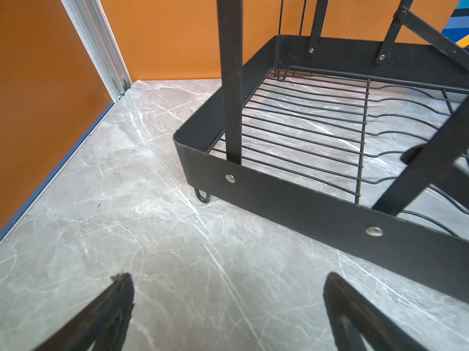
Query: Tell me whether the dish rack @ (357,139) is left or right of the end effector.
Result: From what I can see, right.
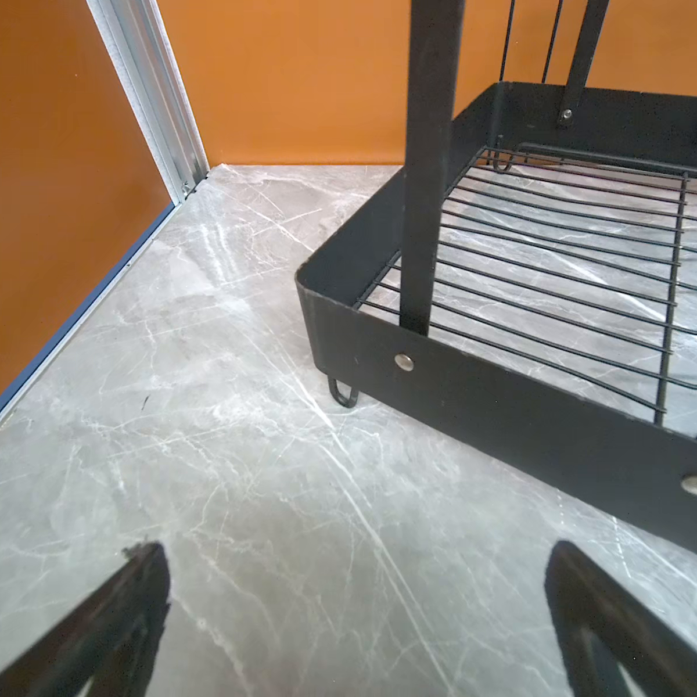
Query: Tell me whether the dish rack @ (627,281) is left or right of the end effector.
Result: From what I can see, right.
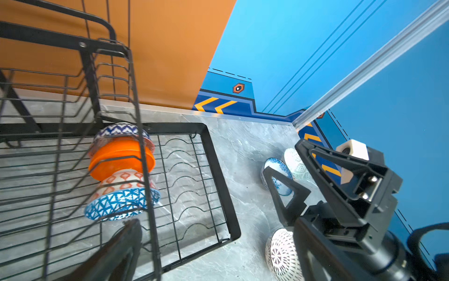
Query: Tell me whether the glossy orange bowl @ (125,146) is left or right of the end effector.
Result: From what I can see, left.
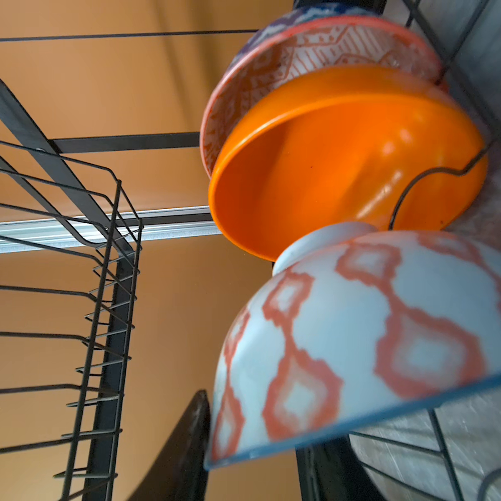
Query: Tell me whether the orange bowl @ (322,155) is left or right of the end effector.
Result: From what I can see, right.
